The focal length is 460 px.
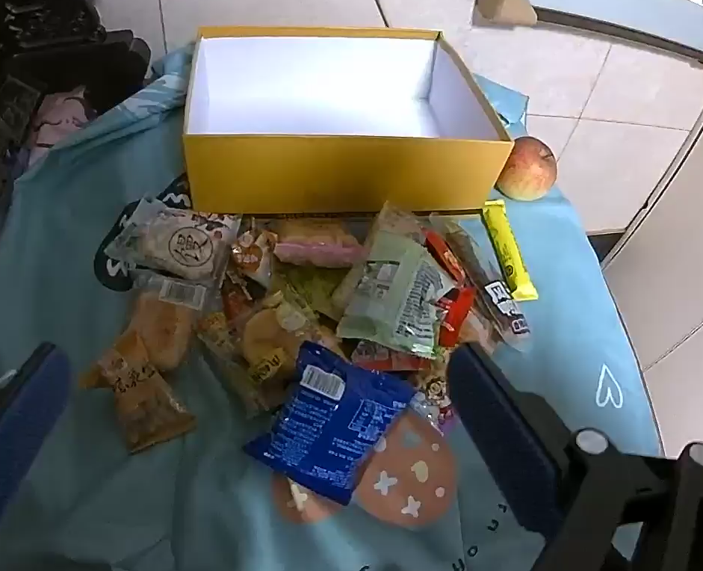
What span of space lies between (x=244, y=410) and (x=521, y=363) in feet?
0.869

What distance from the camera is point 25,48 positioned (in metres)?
0.419

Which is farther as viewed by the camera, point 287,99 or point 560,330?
point 287,99

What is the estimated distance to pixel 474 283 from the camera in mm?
439

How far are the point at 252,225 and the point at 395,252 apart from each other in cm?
15.2

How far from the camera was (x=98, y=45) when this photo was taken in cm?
45.2

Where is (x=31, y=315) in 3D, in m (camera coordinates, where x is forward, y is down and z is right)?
(0.364, 0.039, -0.302)

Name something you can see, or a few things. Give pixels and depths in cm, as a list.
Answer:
- blue packet (326, 423): 31.3 cm
- apple (527, 170): 50.3 cm
- yellow bar (509, 251): 48.3 cm
- green packet (397, 296): 37.0 cm
- open yellow box (344, 169): 42.3 cm

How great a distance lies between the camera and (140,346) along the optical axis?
1.097 feet

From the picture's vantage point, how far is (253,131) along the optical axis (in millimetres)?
545

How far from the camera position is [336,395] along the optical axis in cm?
31.1

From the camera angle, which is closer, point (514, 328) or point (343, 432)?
point (343, 432)

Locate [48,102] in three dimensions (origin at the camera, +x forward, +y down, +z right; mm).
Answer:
(492, -244, -409)

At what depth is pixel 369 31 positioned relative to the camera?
0.520m

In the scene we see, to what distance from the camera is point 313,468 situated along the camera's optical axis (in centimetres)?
32.4

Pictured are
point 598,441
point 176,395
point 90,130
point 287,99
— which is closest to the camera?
point 598,441

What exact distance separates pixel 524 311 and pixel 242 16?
525 mm

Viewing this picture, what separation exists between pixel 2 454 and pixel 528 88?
0.883 metres
